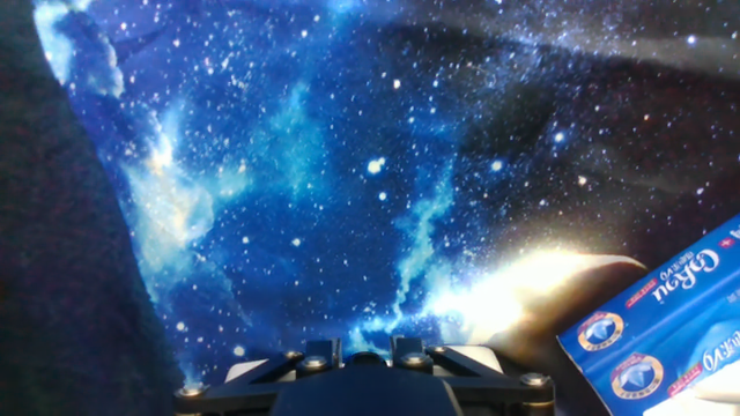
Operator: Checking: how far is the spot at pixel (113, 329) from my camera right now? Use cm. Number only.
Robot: 32.2
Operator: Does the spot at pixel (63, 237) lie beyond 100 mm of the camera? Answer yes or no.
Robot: yes
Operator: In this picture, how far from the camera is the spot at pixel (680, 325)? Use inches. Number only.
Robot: 11.7
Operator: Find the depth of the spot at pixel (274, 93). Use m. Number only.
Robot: 0.285
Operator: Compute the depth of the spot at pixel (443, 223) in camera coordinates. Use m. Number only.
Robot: 0.311
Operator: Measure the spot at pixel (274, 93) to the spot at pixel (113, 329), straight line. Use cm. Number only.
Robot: 16.7
